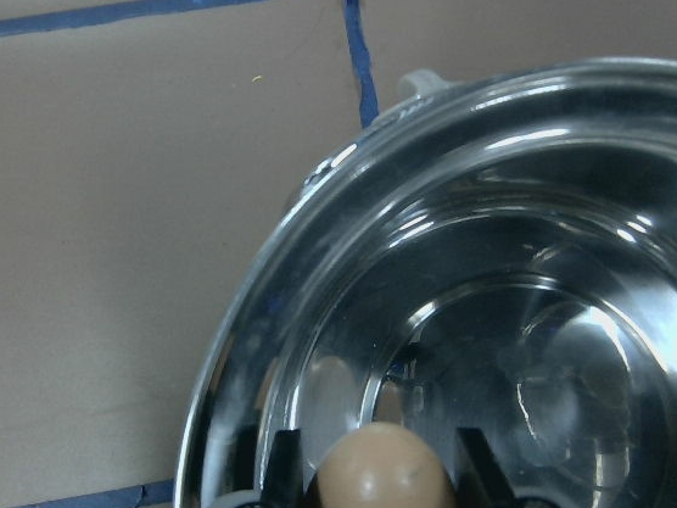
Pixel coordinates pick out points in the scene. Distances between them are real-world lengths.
[request] distance between point (156, 408) and point (31, 115)? No need to be exact. Reply in plain English.
[reply] Measured point to point, point (156, 408) and point (31, 115) are 16 centimeters apart.
[request] What is the range offset of point (234, 217) behind point (496, 202)? No need to be exact. Reply in plain English.
[reply] The depth offset of point (234, 217) relative to point (496, 202) is 7 centimeters.
[request] I want to know how far point (37, 16) is from point (496, 202). No need to be exact. Reply in plain English.
[reply] The Euclidean distance from point (37, 16) to point (496, 202) measures 24 centimeters.
[request] Check: point (340, 138) nearer than 51 centimeters to camera? Yes or no?
[reply] yes
[request] How far is point (134, 3) from me, looking through this camera? No need to be exact. Reply in plain English.
[reply] Point (134, 3) is at a depth of 28 centimeters.
